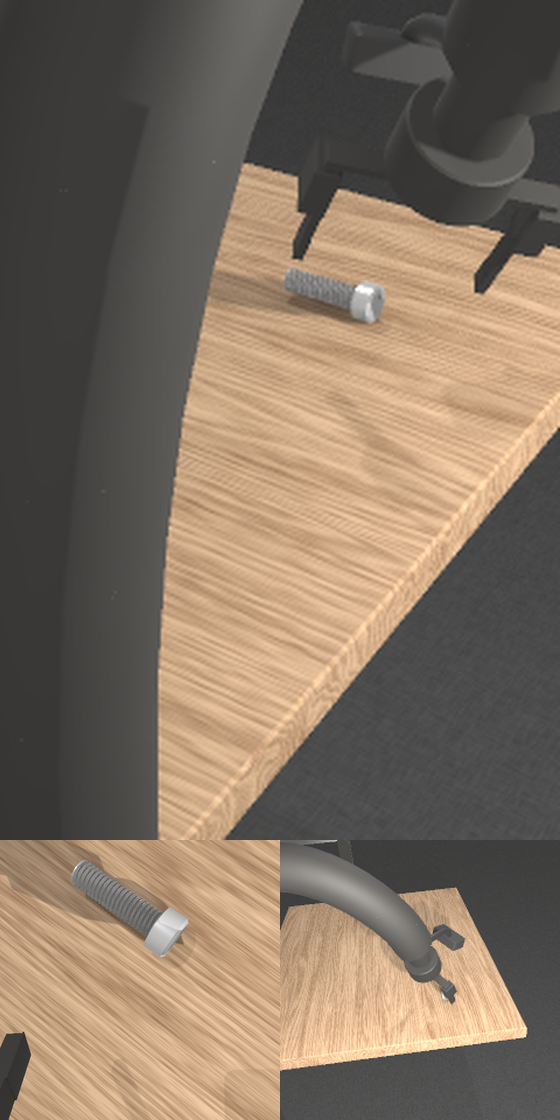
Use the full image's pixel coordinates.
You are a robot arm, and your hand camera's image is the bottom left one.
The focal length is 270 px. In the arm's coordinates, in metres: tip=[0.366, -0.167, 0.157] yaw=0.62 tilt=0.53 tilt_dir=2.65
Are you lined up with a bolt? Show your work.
Bolt: pixel (130, 908)
Going straight down, the gripper lands at: (177, 1004)
Gap right in the picture ≈ -0.024 m
Gap up in the picture ≈ 0.055 m
Picture right, in the arm's axes = (cos(yaw), sin(yaw)) = (cos(0.62), sin(0.62)) = (0.814, 0.581)
Picture up, in the arm's axes = (-sin(yaw), cos(yaw)) = (-0.581, 0.814)
Move = gap right * picture right + gap up * picture up = -0.024 * (0.814, 0.581) + 0.055 * (-0.581, 0.814) = (-0.051, 0.031) m
Goal = tip + move = (0.366, -0.167) + (-0.051, 0.031) = (0.315, -0.136) m
Distance to move = sqrt((-0.051)^2 + 0.031^2) = 0.060 m
Lined up (within 0.02 m)? 0.060 >= 0.02, so no
